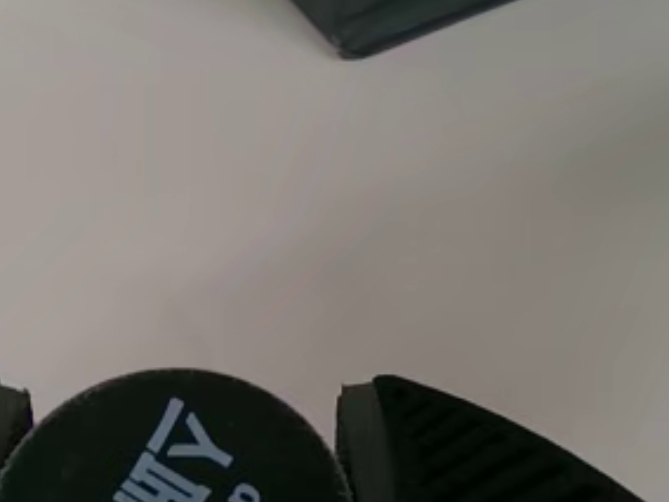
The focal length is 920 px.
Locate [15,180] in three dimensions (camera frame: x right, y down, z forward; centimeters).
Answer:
(-12.8, -2.8, 36.1)

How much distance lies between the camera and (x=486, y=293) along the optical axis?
350 mm

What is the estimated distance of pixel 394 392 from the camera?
0.117 metres

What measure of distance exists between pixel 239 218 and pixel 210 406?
26.1 centimetres

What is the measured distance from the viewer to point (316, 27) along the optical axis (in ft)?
1.408

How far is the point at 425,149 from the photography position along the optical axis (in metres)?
0.393

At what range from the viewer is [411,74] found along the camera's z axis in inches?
16.49

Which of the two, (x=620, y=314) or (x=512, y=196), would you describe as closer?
(x=620, y=314)

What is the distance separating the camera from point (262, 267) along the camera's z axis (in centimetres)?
34.7

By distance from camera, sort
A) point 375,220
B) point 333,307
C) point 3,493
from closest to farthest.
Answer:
point 3,493
point 333,307
point 375,220

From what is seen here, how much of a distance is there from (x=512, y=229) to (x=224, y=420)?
282 mm

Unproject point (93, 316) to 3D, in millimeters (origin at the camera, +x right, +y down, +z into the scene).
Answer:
(-88, 24, 327)

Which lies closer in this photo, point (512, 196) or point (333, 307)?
point (333, 307)

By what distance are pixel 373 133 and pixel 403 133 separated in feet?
0.043

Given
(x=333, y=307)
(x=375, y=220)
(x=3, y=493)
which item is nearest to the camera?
(x=3, y=493)

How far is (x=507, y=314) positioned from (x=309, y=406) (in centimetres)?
8.4

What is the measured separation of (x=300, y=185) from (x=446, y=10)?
0.125 meters

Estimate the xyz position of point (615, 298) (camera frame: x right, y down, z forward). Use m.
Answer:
(0.105, 0.018, 0.355)

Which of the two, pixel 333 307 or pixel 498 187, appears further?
pixel 498 187

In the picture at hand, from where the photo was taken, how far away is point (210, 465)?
9.8 cm

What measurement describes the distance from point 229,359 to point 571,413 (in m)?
0.120

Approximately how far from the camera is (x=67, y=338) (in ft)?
1.050

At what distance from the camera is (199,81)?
15.95 inches
